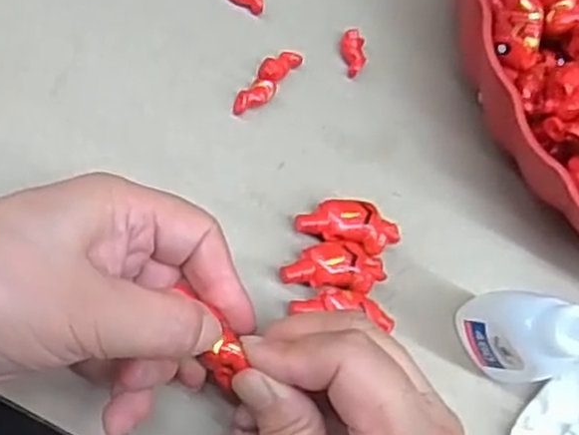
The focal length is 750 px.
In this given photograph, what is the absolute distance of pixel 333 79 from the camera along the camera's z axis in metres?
0.318

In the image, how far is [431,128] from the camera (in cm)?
32.4

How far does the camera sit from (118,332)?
0.206 meters

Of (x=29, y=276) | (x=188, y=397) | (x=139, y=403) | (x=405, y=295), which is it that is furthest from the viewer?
(x=405, y=295)

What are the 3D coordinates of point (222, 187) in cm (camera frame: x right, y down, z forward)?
(-2.6, -1.2, 29.2)

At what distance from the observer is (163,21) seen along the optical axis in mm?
299

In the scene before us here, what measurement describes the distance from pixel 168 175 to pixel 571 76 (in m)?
0.146

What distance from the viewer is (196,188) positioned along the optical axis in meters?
0.288

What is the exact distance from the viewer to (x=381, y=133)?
0.319m

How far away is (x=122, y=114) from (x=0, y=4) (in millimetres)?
63

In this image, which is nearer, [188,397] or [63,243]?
[63,243]

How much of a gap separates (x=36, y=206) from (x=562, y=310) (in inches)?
6.63

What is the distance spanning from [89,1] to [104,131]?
0.171ft

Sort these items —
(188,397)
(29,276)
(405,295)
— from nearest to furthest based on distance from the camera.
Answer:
(29,276) < (188,397) < (405,295)

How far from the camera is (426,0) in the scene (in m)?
0.335

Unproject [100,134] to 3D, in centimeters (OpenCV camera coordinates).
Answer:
(-7.2, -3.2, 28.2)

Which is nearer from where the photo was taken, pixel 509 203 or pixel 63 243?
pixel 63 243

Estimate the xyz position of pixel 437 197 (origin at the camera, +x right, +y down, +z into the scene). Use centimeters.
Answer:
(5.8, -0.8, 31.7)

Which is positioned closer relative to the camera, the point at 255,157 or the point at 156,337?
the point at 156,337

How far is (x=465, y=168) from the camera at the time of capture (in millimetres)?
322

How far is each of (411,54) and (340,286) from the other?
0.349 feet

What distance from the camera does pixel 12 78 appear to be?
27.6cm

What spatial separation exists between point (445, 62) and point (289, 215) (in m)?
0.096
